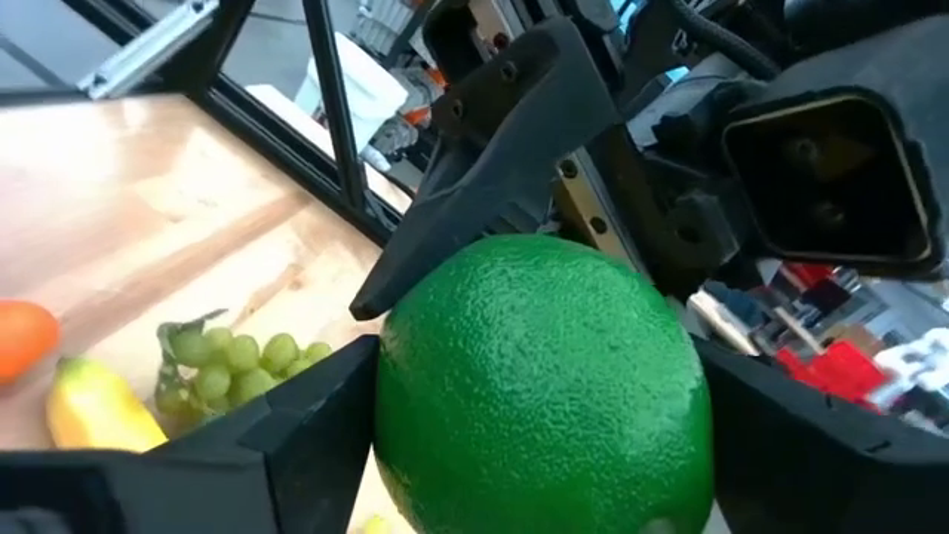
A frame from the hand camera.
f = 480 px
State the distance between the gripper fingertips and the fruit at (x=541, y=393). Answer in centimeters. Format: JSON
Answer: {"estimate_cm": 3.8}
